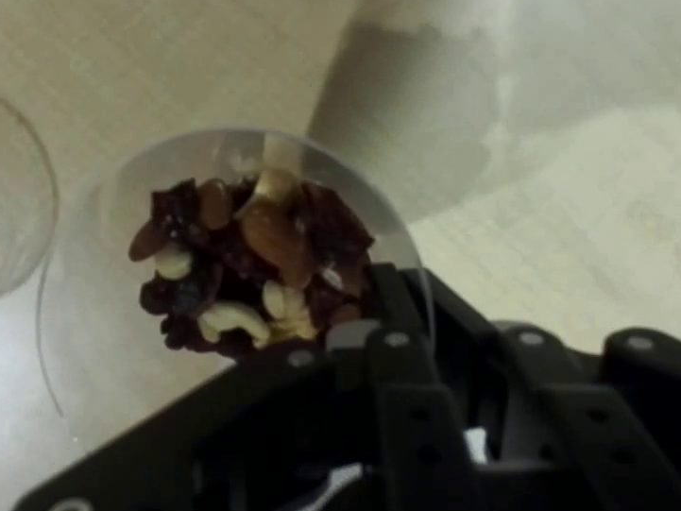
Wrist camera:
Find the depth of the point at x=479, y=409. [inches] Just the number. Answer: 5.2
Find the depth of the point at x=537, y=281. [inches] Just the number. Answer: 11.3
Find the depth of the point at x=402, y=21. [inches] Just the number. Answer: 10.3
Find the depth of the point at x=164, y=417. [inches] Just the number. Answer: 4.0
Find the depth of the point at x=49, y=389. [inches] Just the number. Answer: 11.1
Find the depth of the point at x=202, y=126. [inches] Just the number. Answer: 10.4
